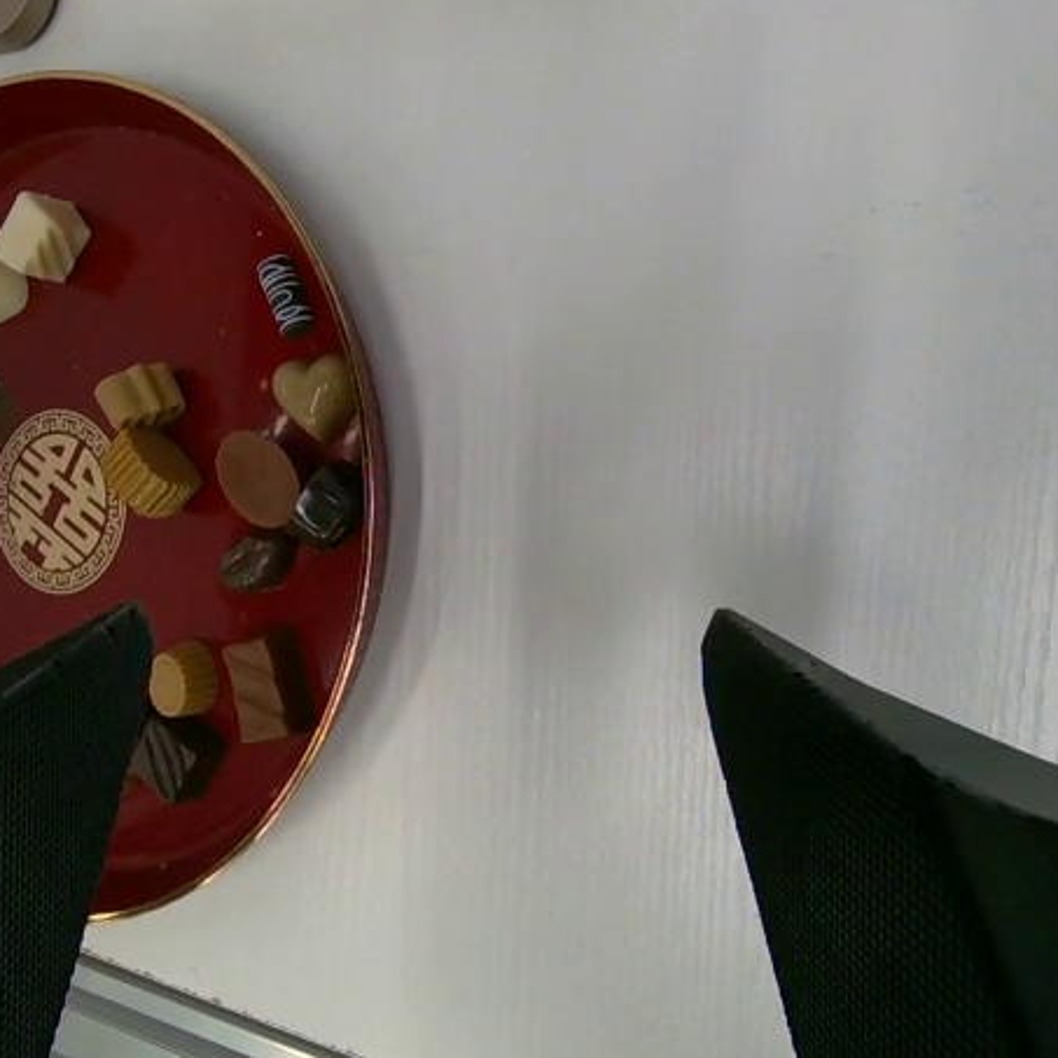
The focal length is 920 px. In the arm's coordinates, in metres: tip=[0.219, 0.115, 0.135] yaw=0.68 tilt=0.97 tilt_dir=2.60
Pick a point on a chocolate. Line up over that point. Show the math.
Chocolate: pixel (330, 505)
Going straight down, the gripper lands at: (622, 588)
Error right in the picture ≈ -0.081 m
Error up in the picture ≈ 0.023 m
Picture right, in the arm's axes = (cos(yaw), sin(yaw)) = (cos(0.68), sin(0.68)) = (0.778, 0.629)
Picture up, in the arm's axes = (-sin(yaw), cos(yaw)) = (-0.629, 0.778)
Move = error right * picture right + error up * picture up = -0.081 * (0.778, 0.629) + 0.023 * (-0.629, 0.778) = (-0.077, -0.033) m
Goal = tip + move = (0.219, 0.115) + (-0.077, -0.033) = (0.142, 0.082) m
Length of the move = sqrt((-0.077)^2 + (-0.033)^2) = 0.084 m
Already lined up (within 0.02 m)? 0.084 >= 0.02, so no
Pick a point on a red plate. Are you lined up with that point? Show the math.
Red plate: pixel (185, 216)
Going straight down, the gripper lands at: (622, 588)
Error right in the picture ≈ -0.153 m
Error up in the picture ≈ 0.125 m
Picture right, in the arm's axes = (cos(yaw), sin(yaw)) = (cos(0.68), sin(0.68)) = (0.778, 0.629)
Picture up, in the arm's axes = (-sin(yaw), cos(yaw)) = (-0.629, 0.778)
Move = error right * picture right + error up * picture up = -0.153 * (0.778, 0.629) + 0.125 * (-0.629, 0.778) = (-0.198, 0.001) m
Goal = tip + move = (0.219, 0.115) + (-0.198, 0.001) = (0.021, 0.116) m
Length of the move = sqrt((-0.198)^2 + 0.001^2) = 0.198 m
Lined up (within 0.02 m)? 0.198 >= 0.02, so no
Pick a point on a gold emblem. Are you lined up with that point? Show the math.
Gold emblem: pixel (59, 529)
Going straight down, the gripper lands at: (622, 588)
Error right in the picture ≈ -0.215 m
Error up in the picture ≈ 0.014 m
Picture right, in the arm's axes = (cos(yaw), sin(yaw)) = (cos(0.68), sin(0.68)) = (0.778, 0.629)
Picture up, in the arm's axes = (-sin(yaw), cos(yaw)) = (-0.629, 0.778)
Move = error right * picture right + error up * picture up = -0.215 * (0.778, 0.629) + 0.014 * (-0.629, 0.778) = (-0.176, -0.124) m
Goal = tip + move = (0.219, 0.115) + (-0.176, -0.124) = (0.043, -0.009) m
Length of the move = sqrt((-0.176)^2 + (-0.124)^2) = 0.215 m
Lined up (within 0.02 m)? 0.215 >= 0.02, so no
